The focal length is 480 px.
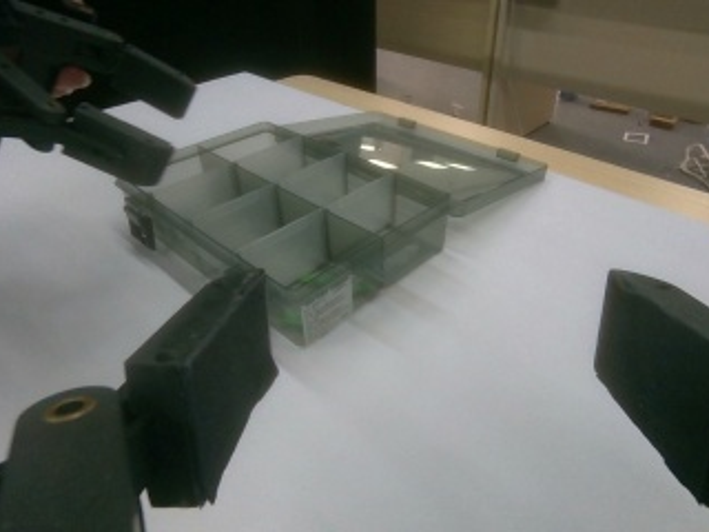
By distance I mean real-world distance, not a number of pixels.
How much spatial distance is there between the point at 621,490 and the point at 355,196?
20.9cm

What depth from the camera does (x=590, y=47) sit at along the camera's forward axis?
4.751ft

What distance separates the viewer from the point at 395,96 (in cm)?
247.5

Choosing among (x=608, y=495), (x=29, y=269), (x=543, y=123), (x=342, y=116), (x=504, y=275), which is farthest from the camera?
(x=543, y=123)

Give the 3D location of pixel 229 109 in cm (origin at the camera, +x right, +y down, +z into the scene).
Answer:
(-13.9, -17.5, 55.2)

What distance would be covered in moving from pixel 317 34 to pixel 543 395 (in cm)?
128.8

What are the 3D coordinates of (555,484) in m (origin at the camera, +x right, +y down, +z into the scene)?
(0.083, 0.090, 0.192)

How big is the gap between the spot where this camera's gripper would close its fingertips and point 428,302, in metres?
0.172

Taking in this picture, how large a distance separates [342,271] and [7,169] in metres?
0.356

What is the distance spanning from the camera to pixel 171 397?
67mm

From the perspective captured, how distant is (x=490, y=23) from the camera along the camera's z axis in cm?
160.5

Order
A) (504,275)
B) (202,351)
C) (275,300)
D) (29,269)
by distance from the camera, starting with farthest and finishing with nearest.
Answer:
1. (29,269)
2. (504,275)
3. (275,300)
4. (202,351)

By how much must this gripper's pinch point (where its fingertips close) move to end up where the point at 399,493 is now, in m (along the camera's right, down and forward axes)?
(0.001, 0.085, 0.082)

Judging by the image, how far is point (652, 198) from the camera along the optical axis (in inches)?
15.91

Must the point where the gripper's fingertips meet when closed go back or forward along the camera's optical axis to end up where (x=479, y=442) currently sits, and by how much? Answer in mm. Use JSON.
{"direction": "forward", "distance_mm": 97}

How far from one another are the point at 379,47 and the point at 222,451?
7.017ft

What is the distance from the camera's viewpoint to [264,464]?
207mm

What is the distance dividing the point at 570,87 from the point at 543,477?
5.427ft

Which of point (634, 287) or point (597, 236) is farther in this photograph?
point (597, 236)

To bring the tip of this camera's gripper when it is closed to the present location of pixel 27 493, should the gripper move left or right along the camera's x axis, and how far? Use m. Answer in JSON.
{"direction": "left", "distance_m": 0.051}

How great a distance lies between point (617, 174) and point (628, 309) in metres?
0.421

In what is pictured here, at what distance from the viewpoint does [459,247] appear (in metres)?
0.323

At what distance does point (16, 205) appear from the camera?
38.8cm

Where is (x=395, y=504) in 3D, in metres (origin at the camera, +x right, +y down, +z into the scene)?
(0.017, 0.095, 0.190)

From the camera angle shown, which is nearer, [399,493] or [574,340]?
[399,493]

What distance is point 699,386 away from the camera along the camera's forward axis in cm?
6.7

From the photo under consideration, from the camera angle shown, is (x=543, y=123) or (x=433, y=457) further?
(x=543, y=123)
